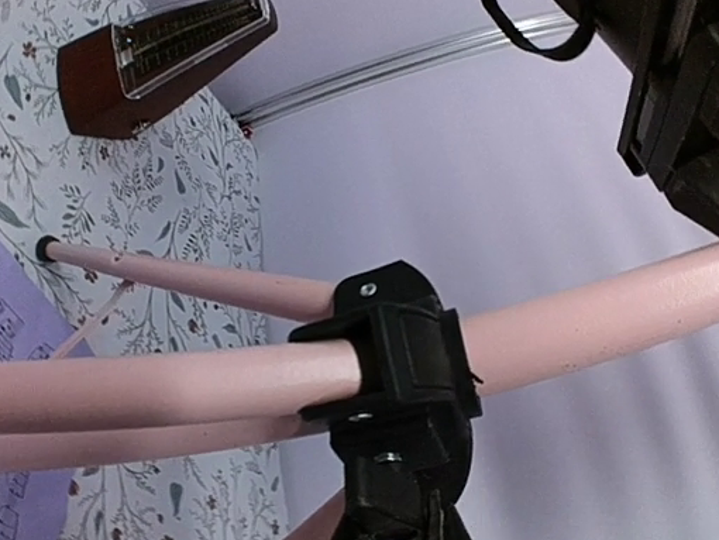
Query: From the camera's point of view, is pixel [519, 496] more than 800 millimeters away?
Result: No.
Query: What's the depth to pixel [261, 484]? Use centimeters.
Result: 51.7 centimeters.
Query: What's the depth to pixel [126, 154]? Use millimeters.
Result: 449 millimeters.
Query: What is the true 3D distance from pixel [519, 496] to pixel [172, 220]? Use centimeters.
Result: 50.2 centimeters.
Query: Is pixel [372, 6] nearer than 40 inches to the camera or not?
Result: Yes.
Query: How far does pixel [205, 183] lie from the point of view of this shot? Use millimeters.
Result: 608 millimeters.
